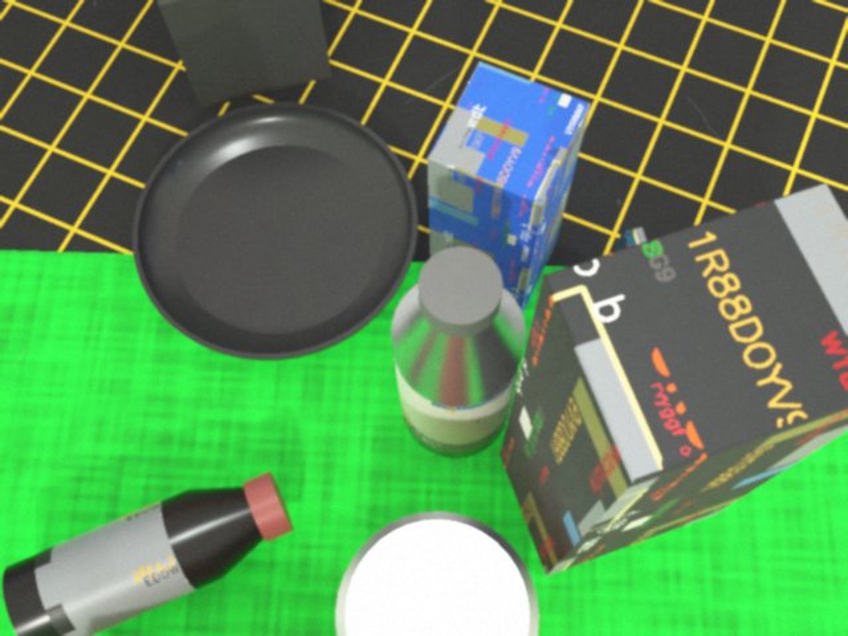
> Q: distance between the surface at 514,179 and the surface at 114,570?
Roughly 24.0 centimeters.
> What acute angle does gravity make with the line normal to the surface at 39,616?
Roughly 25°.
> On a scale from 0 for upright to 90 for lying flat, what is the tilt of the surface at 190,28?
Roughly 0°.
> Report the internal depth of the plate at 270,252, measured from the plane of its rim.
Roughly 1.4 centimeters.
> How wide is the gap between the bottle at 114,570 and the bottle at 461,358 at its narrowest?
Roughly 6.9 centimeters.
